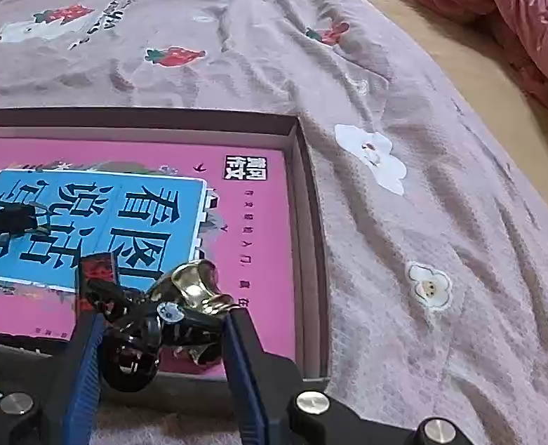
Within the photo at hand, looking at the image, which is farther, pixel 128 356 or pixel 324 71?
pixel 324 71

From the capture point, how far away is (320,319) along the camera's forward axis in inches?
7.75

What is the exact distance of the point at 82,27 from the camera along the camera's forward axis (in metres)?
0.540

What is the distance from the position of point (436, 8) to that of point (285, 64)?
1.930 ft

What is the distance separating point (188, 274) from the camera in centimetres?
15.4

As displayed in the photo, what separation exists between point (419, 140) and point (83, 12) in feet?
1.814

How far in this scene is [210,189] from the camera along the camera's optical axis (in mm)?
296

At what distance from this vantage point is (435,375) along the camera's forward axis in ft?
0.714

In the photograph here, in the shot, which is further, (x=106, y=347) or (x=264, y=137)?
(x=264, y=137)

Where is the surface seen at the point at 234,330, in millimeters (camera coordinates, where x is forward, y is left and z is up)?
(109, 10, -28)

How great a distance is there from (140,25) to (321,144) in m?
0.363

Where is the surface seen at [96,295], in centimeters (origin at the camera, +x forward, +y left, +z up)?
(11.8, 5.1, -2.2)

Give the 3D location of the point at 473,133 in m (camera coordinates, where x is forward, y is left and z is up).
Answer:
(0.441, -0.229, 0.095)

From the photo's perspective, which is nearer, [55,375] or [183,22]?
[55,375]

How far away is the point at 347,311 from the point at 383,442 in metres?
0.154

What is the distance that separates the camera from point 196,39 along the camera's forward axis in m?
0.520

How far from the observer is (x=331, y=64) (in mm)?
506

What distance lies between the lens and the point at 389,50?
499 mm

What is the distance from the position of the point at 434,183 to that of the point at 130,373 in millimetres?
305

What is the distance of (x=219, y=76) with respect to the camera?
1.476 ft

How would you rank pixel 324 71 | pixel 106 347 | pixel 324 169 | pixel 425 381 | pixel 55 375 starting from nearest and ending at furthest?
pixel 55 375 → pixel 106 347 → pixel 425 381 → pixel 324 169 → pixel 324 71

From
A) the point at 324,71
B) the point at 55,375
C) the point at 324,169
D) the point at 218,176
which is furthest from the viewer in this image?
the point at 324,71

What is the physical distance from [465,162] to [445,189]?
0.041m
